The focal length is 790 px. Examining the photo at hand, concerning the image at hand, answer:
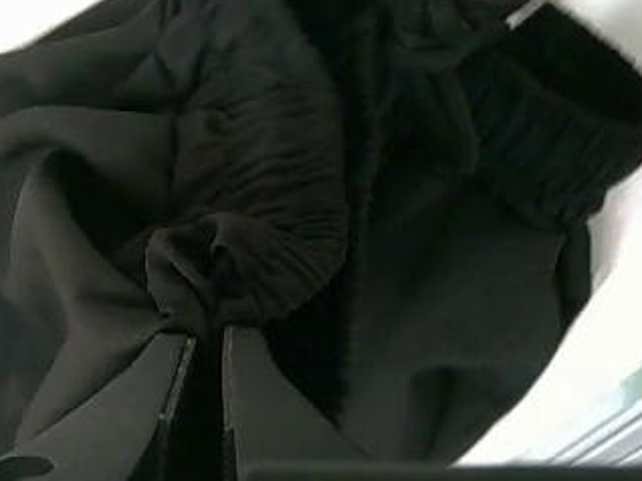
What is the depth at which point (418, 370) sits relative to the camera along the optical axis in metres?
0.24

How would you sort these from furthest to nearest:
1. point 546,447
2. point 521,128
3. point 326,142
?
point 546,447
point 521,128
point 326,142

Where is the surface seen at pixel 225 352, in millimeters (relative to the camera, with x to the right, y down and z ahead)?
(-15, 17, 121)

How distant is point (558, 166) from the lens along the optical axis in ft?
0.71

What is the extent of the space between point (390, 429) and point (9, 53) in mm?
172

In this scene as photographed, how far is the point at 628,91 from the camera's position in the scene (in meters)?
0.21

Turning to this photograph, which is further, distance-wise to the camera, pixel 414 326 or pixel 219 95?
pixel 414 326

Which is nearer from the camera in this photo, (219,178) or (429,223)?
(219,178)

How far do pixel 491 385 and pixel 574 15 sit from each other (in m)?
0.12

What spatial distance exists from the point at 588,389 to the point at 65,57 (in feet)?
0.70

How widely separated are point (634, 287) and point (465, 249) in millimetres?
74

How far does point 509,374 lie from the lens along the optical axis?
250 millimetres

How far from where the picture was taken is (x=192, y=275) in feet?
0.45

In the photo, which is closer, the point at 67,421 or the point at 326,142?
the point at 67,421

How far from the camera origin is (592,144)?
0.694 ft

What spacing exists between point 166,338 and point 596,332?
20.0cm

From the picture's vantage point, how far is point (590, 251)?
0.800ft

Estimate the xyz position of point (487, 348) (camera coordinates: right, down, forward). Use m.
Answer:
(0.048, 0.032, 0.238)

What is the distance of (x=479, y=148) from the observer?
21.2cm

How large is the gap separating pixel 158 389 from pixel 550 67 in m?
0.15

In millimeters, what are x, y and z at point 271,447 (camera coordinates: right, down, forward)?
(-5, 21, 81)

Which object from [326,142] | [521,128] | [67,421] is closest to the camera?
[67,421]

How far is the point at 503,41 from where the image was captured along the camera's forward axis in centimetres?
20.5
